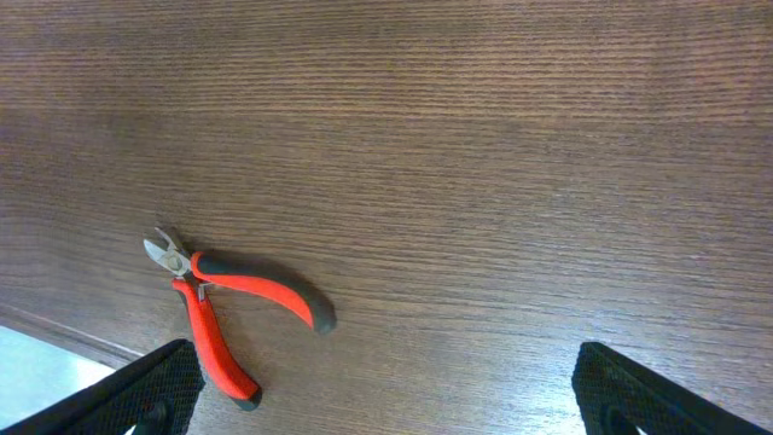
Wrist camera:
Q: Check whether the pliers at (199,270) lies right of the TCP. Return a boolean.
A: False
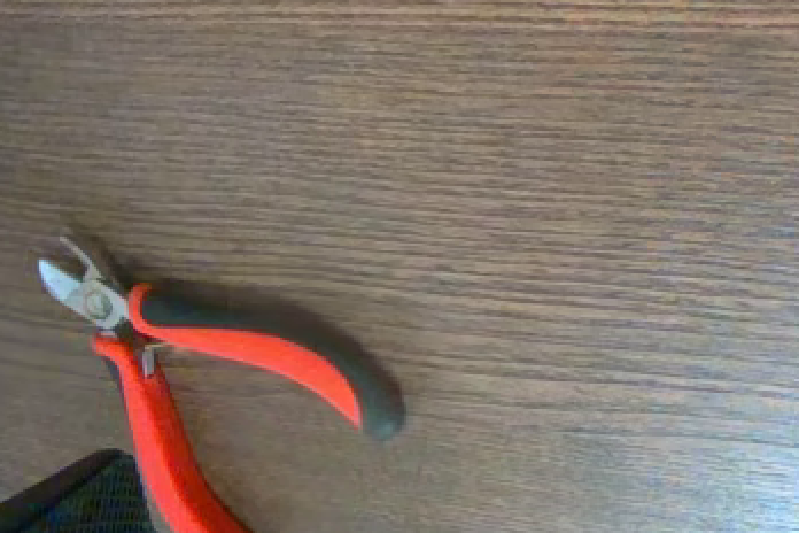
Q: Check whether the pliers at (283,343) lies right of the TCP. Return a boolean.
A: False
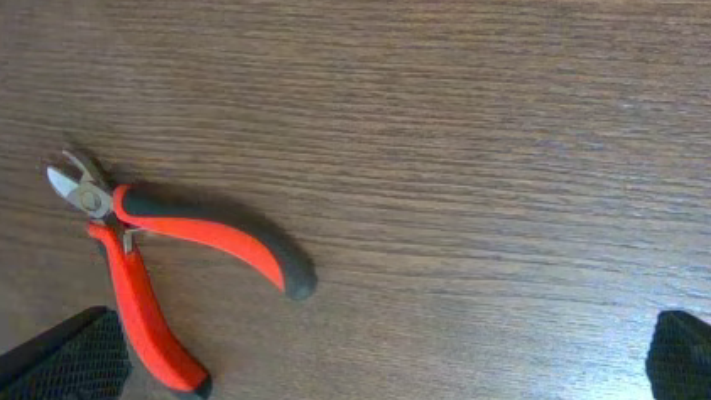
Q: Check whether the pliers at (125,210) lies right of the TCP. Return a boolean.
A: False
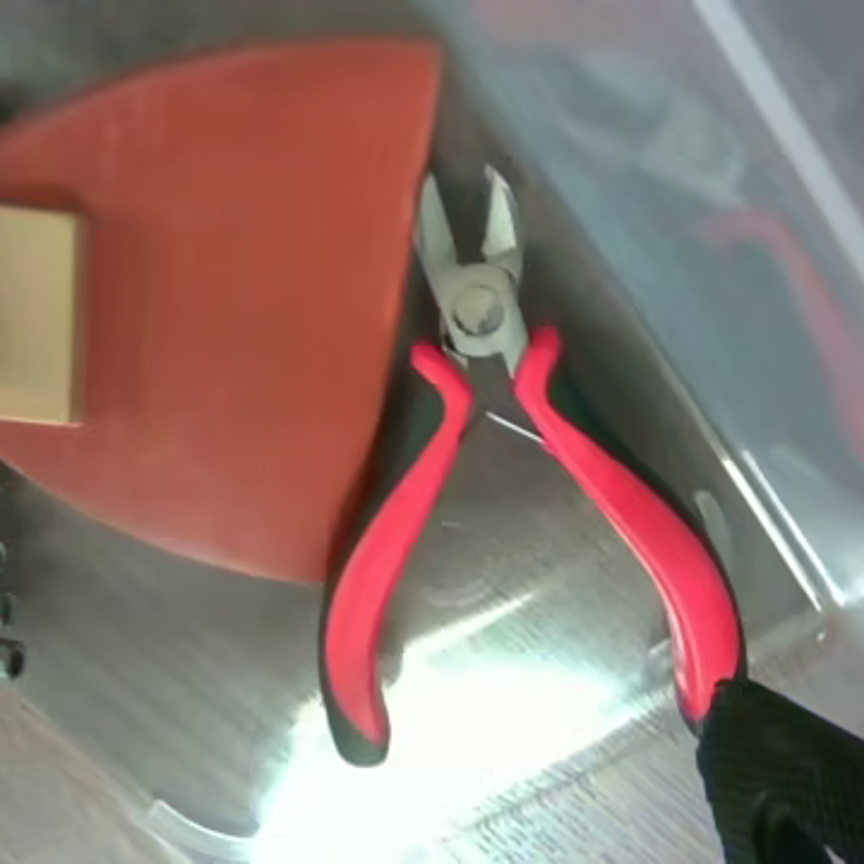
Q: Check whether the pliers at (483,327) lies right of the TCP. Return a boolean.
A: True
